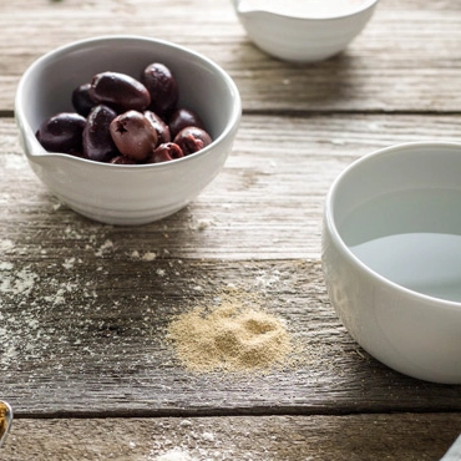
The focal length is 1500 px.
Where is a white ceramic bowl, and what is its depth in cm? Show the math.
Pixel: (112, 178)
Edges: (15, 116), (234, 136)
Apparent span = √((234 - 15)² + (136 - 116)²) = 220 px
Real span ≈ 9.5 cm
Depth = focal length · real span / apparent span = 1500 · 9.5 / 220 = 64.8 cm
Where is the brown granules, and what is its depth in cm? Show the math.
Pixel: (231, 338)
Edges: (168, 334), (293, 343)
Apparent span = √((293 - 168)² + (343 - 334)²) = 125 px
Real span ≈ 5.1 cm
Depth = focal length · real span / apparent span = 1500 · 5.1 / 125 = 61.2 cm
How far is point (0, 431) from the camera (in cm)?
56.7
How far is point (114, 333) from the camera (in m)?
0.612
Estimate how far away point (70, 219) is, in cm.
66.3
